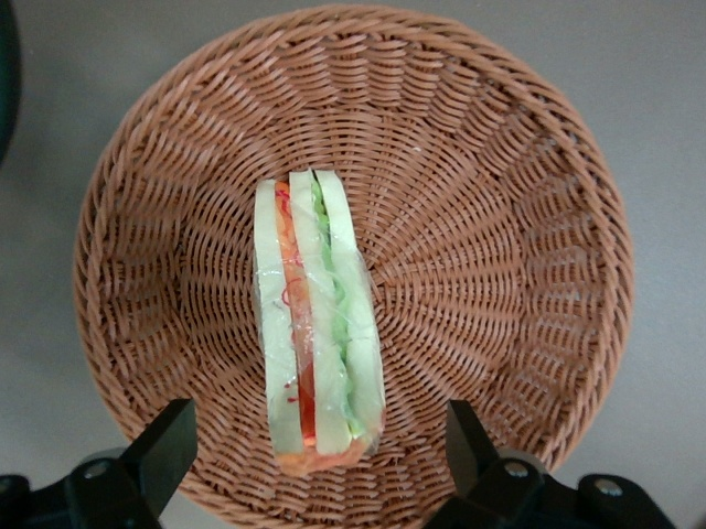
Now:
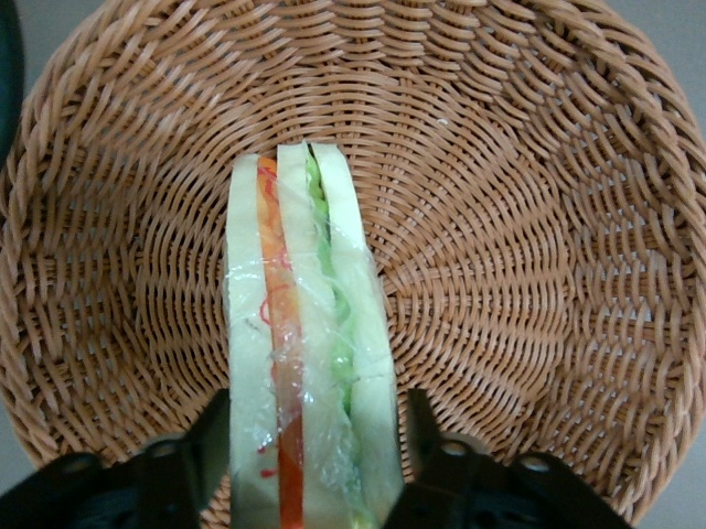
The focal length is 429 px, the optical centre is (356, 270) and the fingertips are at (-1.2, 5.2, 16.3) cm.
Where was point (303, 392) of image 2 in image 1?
[313, 349]
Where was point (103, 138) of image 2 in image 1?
[158, 171]
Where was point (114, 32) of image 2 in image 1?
[170, 97]
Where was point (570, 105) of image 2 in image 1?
[511, 137]
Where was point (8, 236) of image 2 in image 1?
[94, 246]
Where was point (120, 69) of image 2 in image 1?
[173, 122]
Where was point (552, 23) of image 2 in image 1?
[491, 80]
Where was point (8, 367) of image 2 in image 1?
[94, 344]
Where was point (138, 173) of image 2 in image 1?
[182, 195]
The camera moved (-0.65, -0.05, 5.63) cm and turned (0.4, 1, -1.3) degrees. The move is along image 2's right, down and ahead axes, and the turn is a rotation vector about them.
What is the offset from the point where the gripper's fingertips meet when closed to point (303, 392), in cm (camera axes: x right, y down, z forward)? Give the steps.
Same point in image 1: (313, 349)
Lens distortion: small
Corrected for the turn = (313, 349) rotated by (-0.4, -1, 1.3) degrees = (304, 351)
Shift in y = 351 − 392 = -41 px
Pixels from centre = 351 − 270 = 81 px
Depth = (focal length × move down − pixels from centre × move ahead) / shift = (429 × (-0.05) − 81 × 5.63) / (-41) = (-21.45 − 456.03) / (-41) = -477.48 / (-41) = 11.6 cm
Right of the camera = (x − centre x) × depth / focal length = (303 − 356) × 11.6 / 429 = -1.4 cm
Down from the camera = (y − centre y) × depth / focal length = (392 − 270) × 11.6 / 429 = 3.3 cm
From the fingertips = (right, down, depth) − fingertips = (-1.4, 3.3, 11.6) − (-1.2, 5.2, 16.3) = (-0.2, -1.9, -4.7) cm
If I closed now, would that point be between the fingertips? no
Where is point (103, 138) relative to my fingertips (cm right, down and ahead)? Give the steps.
Same point in image 1: (158, 171)
Lens distortion: small
Corrected for the turn = (158, 171) rotated by (-0.4, -1, 1.3) degrees = (151, 169)
Shift in x = 151 − 103 = 48 px
Pixels from centre = 151 − 356 = -205 px
Depth = (focal length × move right − pixels from centre × move ahead) / shift = (429 × (-0.65) − (-205) × 5.63) / 48 = (-278.85 − (-1154.15)) / 48 = 875.3 / 48 = 18.2 cm
Right of the camera = (x − centre x) × depth / focal length = (103 − 356) × 18.2 / 429 = -10.7 cm
Down from the camera = (y − centre y) × depth / focal length = (138 − 270) × 18.2 / 429 = -5.6 cm
From the fingertips = (right, down, depth) − fingertips = (-10.7, -5.6, 18.2) − (-1.2, 5.2, 16.3) = (-9.5, -10.8, 1.9) cm
If I closed now, would that point be between the fingertips? no
